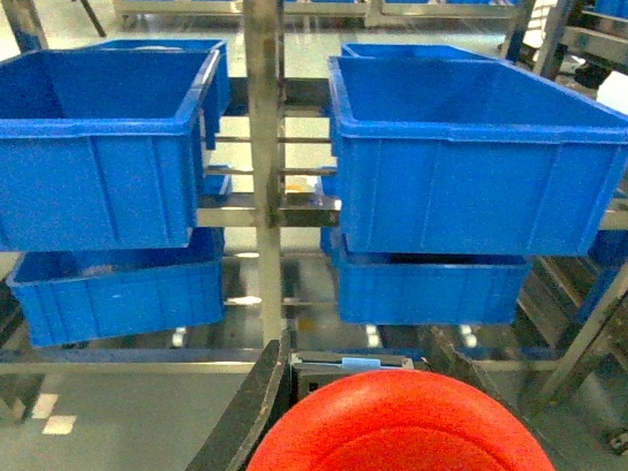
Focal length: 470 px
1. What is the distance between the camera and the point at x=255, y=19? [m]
0.56 m.
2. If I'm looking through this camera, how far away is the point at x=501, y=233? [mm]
582 mm.
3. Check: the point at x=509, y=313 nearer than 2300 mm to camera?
Yes.
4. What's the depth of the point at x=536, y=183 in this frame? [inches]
21 in.
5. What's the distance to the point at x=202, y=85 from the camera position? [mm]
653 mm.
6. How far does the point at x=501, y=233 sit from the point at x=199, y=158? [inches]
17 in.
